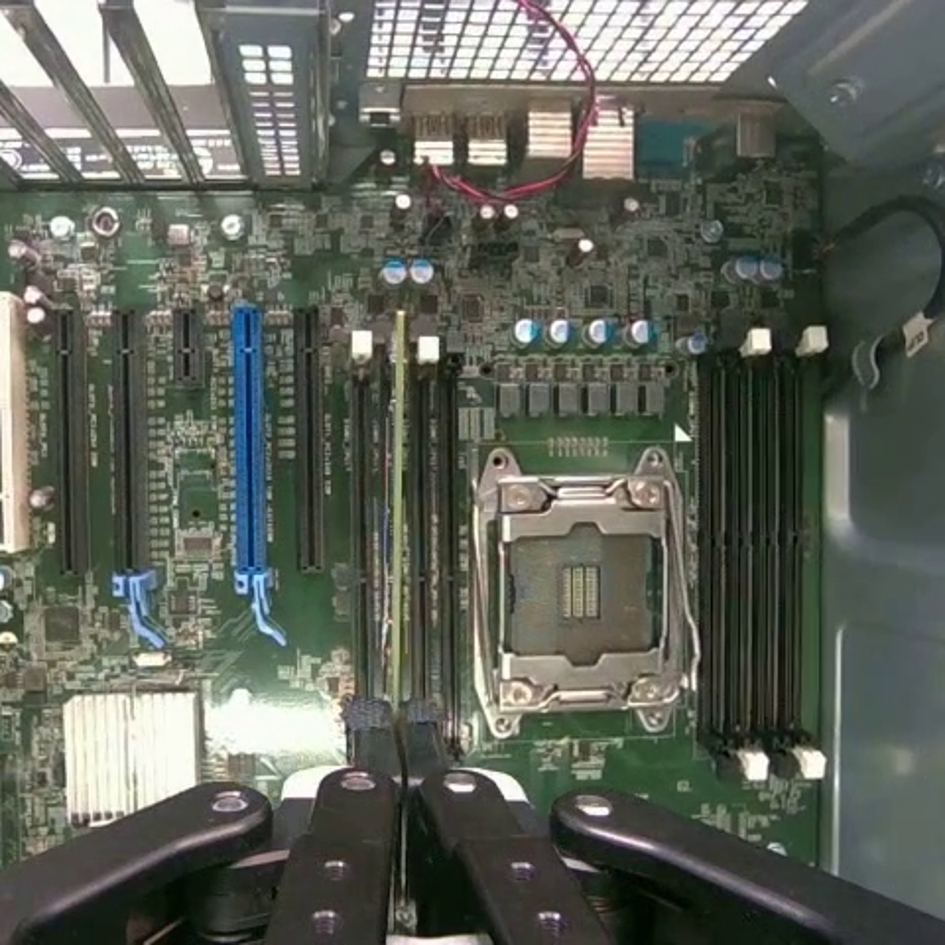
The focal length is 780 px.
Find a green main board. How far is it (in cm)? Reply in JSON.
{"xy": [312, 247], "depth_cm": 27.1}
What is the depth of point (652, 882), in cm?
9.3
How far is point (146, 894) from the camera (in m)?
0.09
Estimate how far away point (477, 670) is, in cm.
27.5
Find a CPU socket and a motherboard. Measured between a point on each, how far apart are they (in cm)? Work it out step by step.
CPU socket: at (583, 625), depth ≈ 27.5 cm
Motherboard: at (280, 457), depth ≈ 27.2 cm
Gap across the image ≈ 12.3 cm
Depth gap = 27.5 - 27.2 = 0.3 cm
Straight-line distance = √(gap across the image² + depth gap²) = √(12.3² + 0.3²) = 12.3 cm
